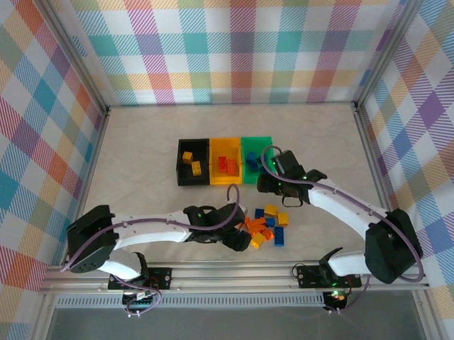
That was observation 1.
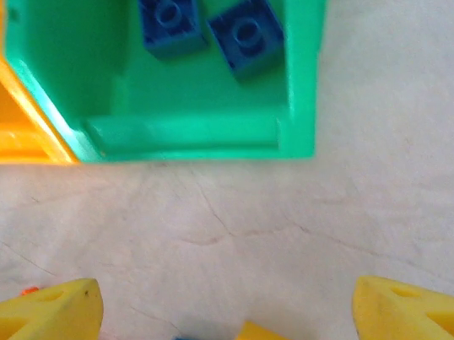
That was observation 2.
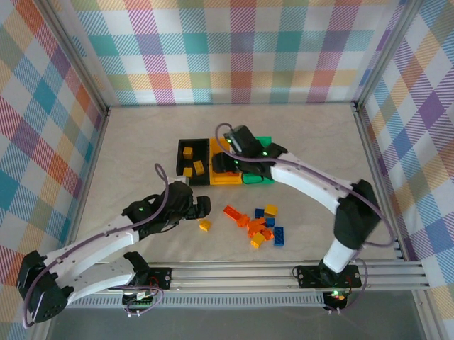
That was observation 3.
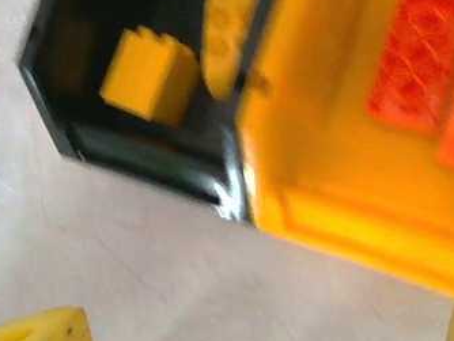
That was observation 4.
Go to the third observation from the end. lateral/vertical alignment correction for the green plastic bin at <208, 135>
You'd go 0.8 centimeters to the left and 2.0 centimeters up.

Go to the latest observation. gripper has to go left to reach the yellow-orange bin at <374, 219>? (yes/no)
No

